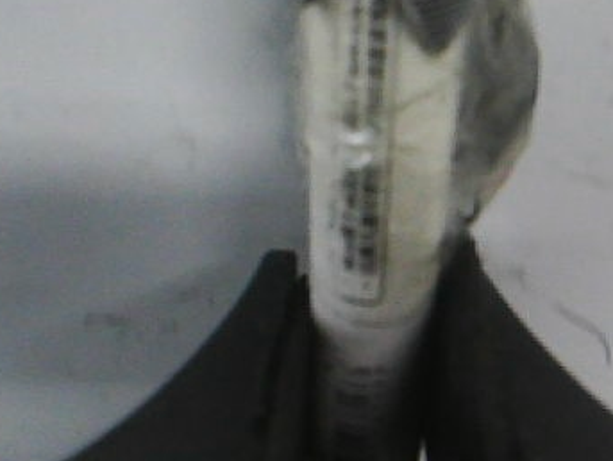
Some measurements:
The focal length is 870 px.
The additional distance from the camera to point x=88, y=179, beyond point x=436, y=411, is 0.025m.
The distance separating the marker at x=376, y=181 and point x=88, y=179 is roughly 0.055m.
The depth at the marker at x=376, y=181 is 0.092m.
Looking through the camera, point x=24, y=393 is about 0.158m away.
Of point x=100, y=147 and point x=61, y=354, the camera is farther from point x=61, y=354.
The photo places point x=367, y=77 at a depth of 0.085m.
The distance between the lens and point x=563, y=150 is 0.115m.
